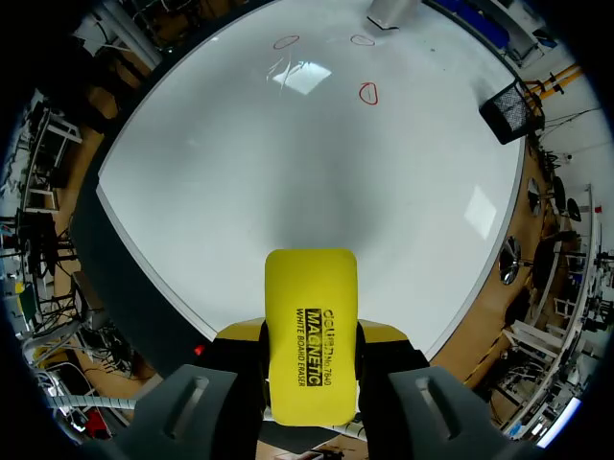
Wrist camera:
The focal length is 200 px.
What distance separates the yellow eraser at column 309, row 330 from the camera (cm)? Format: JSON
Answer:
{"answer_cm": 8.7}
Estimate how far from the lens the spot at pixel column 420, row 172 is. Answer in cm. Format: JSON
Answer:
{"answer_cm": 19.4}
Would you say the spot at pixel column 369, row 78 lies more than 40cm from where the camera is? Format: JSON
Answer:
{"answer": false}
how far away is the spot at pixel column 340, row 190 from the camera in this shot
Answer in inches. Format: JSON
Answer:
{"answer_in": 7.6}
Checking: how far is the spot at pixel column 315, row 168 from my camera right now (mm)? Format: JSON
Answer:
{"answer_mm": 194}
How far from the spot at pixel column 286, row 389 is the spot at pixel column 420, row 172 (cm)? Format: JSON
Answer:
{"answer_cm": 23.0}
